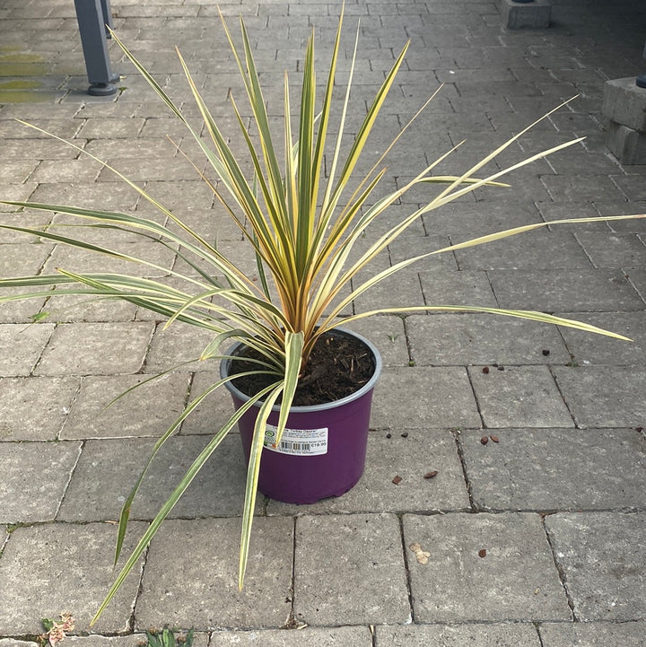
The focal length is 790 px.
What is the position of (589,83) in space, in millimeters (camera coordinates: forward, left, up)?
(5277, -1780, 1603)

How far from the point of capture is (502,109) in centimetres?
491

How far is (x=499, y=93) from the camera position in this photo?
5.13m

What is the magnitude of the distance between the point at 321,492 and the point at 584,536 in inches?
27.8

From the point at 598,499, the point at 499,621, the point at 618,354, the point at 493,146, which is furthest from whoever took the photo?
the point at 493,146

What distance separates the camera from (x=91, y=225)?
1.92 metres

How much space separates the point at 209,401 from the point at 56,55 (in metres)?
4.21

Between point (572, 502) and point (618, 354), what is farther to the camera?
point (618, 354)

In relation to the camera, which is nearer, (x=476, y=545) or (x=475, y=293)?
(x=476, y=545)

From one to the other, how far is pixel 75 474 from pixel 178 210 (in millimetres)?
1790

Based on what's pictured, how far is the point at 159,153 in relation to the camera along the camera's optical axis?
4375 mm

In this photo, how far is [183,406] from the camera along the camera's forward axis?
102 inches

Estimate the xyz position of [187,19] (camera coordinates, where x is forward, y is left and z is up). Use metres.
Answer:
(6.64, 1.13, 2.55)

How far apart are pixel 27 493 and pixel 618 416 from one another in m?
1.80

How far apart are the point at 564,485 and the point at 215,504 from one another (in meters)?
0.99

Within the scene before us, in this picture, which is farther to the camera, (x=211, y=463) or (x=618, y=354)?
(x=618, y=354)

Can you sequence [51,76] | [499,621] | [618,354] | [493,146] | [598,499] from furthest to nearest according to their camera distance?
[51,76] > [493,146] > [618,354] > [598,499] > [499,621]

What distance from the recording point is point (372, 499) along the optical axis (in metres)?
2.22

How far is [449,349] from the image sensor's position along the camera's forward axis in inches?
112

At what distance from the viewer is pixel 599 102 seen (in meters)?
4.96

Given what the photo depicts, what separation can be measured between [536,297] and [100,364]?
168 centimetres

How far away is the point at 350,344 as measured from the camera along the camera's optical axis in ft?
7.41

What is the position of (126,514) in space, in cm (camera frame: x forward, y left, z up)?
(168, 42, -41)
